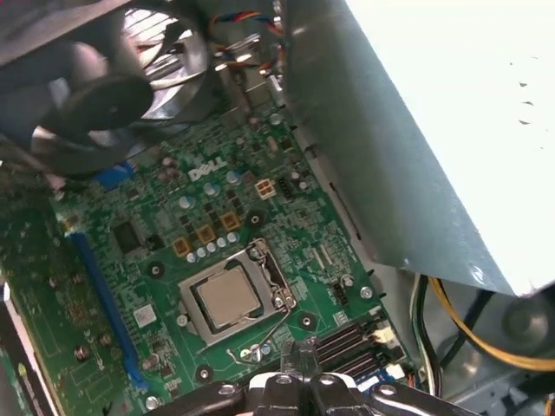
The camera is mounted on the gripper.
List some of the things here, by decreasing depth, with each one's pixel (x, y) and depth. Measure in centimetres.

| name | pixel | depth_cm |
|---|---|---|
| black cable | [483, 297] | 23.3 |
| green motherboard | [221, 247] | 22.9 |
| silver CPU processor | [247, 288] | 22.3 |
| black cable | [423, 282] | 21.3 |
| yellow cable | [525, 362] | 16.9 |
| black cooling fan | [79, 80] | 12.2 |

